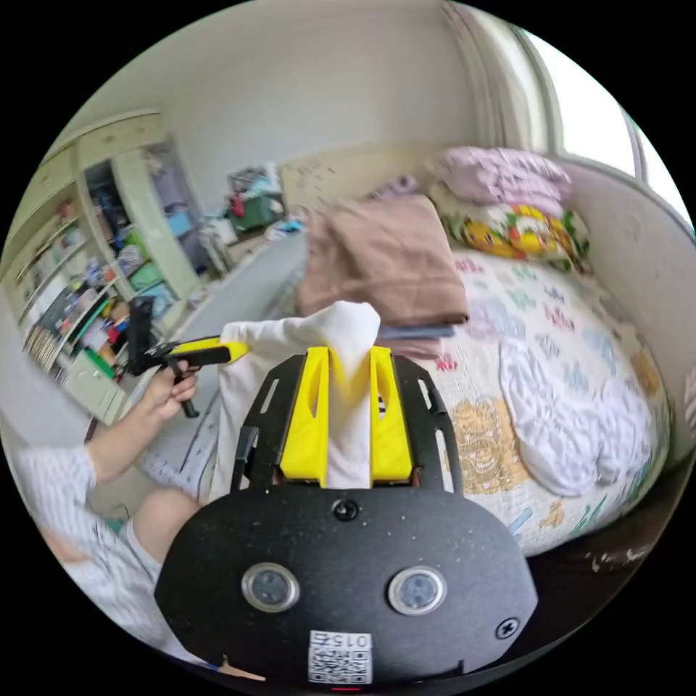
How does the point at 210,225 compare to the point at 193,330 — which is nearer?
the point at 193,330

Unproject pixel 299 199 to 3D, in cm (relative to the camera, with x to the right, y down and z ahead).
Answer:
(-52.2, -173.2, 193.3)

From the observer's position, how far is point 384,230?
43.6cm

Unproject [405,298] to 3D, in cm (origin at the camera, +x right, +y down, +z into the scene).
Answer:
(11.1, -9.7, 36.1)

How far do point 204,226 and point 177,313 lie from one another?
1.195m

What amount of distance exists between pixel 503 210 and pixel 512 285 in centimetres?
42.2

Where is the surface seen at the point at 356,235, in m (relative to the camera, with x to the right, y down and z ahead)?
(0.026, -0.272, 0.439)

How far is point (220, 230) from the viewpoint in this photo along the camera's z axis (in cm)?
182.6

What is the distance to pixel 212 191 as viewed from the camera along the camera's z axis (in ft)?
6.067

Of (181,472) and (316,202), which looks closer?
(181,472)

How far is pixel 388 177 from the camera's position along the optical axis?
1663 mm

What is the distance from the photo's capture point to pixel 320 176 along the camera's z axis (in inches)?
68.68

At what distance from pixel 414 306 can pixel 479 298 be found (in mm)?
399

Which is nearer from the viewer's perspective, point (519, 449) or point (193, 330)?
point (519, 449)

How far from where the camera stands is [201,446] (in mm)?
405

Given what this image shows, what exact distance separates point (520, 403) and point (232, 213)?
9.201 ft

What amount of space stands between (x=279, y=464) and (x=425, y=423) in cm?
5.5

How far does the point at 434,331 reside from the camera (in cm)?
37.9

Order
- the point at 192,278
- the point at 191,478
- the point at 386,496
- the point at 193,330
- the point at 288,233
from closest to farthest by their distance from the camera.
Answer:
the point at 386,496
the point at 191,478
the point at 193,330
the point at 288,233
the point at 192,278

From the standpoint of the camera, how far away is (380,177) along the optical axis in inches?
65.91

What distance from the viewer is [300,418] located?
7.5 centimetres

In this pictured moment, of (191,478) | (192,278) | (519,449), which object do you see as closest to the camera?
(519,449)

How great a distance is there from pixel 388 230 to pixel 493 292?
0.450m
